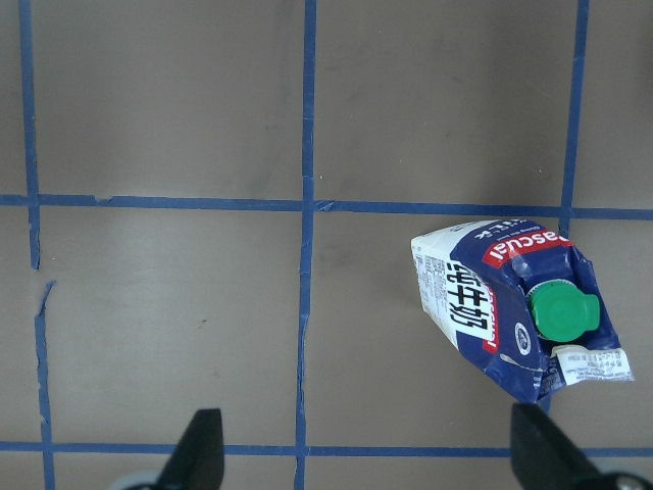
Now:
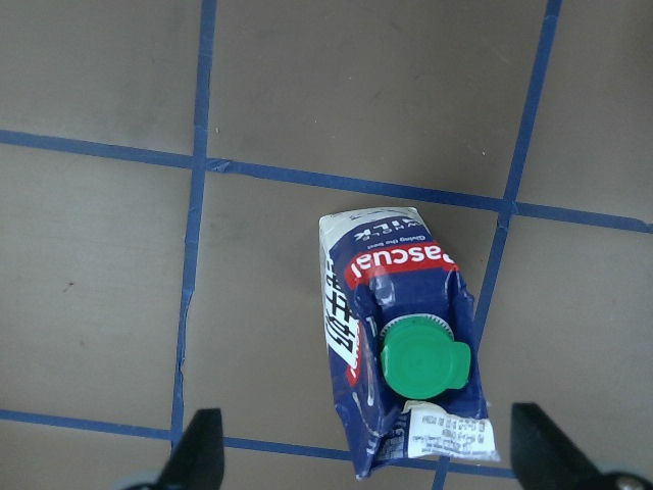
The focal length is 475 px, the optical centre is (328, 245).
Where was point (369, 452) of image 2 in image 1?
[536, 386]
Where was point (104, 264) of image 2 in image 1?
[232, 301]
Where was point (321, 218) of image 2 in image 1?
[413, 240]
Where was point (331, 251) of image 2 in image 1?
[451, 254]
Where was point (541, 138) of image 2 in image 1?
[584, 153]
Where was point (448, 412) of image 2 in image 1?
[588, 349]
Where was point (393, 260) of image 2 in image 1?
[523, 245]
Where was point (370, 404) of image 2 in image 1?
[526, 353]
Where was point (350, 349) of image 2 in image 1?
[484, 327]
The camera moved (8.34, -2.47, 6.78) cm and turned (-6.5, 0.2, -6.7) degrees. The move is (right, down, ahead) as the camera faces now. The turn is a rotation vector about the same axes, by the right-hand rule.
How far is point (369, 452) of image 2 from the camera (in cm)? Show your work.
In image 1: (536, 386)
Lens distortion: small
With the camera's turn undone = (536, 386) rotated by (6.5, -0.2, 6.7) degrees = (514, 351)
Shift in x = 514 − 369 = 145 px
Pixels from centre = 514 − 328 = 186 px
Depth = (focal length × move right − pixels from centre × move ahead) ÷ shift = (475 × 8.34 − 186 × 6.78) ÷ 145 = (3961.5 − 1261.08) ÷ 145 = 2700.42 ÷ 145 = 18.6 cm
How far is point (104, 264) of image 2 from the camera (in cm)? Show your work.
In image 1: (232, 301)
Lens distortion: small
With the camera's turn undone = (232, 301) rotated by (6.5, -0.2, 6.7) degrees = (228, 235)
Shift in x = 228 − 104 = 124 px
Pixels from centre = 228 − 328 = -100 px
Depth = (focal length × move right − pixels from centre × move ahead) ÷ shift = (475 × 8.34 − (-100) × 6.78) ÷ 124 = (3961.5 − (-678)) ÷ 124 = 4639.5 ÷ 124 = 37.4 cm
